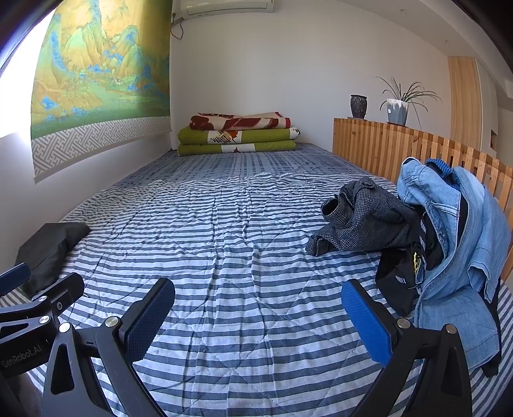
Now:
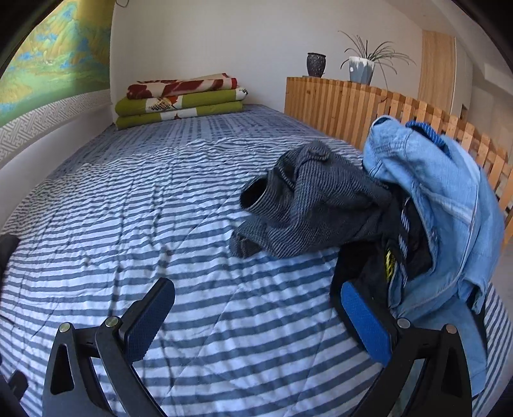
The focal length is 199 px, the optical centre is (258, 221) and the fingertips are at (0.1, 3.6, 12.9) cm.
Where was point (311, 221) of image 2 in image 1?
[364, 225]
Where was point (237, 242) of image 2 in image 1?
[314, 243]
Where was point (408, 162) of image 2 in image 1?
[421, 186]
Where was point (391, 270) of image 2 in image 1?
[417, 265]
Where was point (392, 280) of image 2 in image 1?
[418, 270]
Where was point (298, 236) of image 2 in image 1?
[357, 233]
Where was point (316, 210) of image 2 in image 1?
[367, 218]
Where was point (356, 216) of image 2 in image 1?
[392, 227]
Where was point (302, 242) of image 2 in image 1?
[358, 239]
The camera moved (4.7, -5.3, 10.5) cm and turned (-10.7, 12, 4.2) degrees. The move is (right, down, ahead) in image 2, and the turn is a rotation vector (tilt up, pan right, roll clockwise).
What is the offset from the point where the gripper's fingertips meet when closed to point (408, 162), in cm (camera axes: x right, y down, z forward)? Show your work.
Same point in image 1: (421, 186)
Lens distortion: too large to triangulate
Depth by eye ~ 14.3 cm
Right of the camera ~ 14.3 cm
Down from the camera ~ -5.7 cm
From the fingertips = (right, down, depth) - fingertips = (14.3, -5.7, 14.3) - (0.1, 3.6, 12.9) = (14.2, -9.3, 1.4) cm
Would the fingertips close on that exact spot? no
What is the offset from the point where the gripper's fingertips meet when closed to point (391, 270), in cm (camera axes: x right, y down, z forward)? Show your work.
Same point in image 1: (417, 265)
Lens distortion: large, but it has little effect on this depth
Corrected for the turn = (417, 265) rotated by (10.7, -12, -4.2) degrees = (357, 215)
Disparity in y = 215 - 270 = -55 px
Pixels from centre = 215 - 221 = -6 px
Depth = (focal length * move down - pixels from centre * move ahead) / disparity = (199 * (-5.3) - (-6) * 10.5) / (-55) = (-1054.7 - (-63)) / (-55) = -991.7 / (-55) = 18.0 cm
Right of the camera ~ 14.8 cm
Down from the camera ~ 5.4 cm
From the fingertips = (right, down, depth) - fingertips = (14.8, 5.4, 18.0) - (0.1, 3.6, 12.9) = (14.7, 1.8, 5.1) cm
Would the fingertips close on that exact spot? no
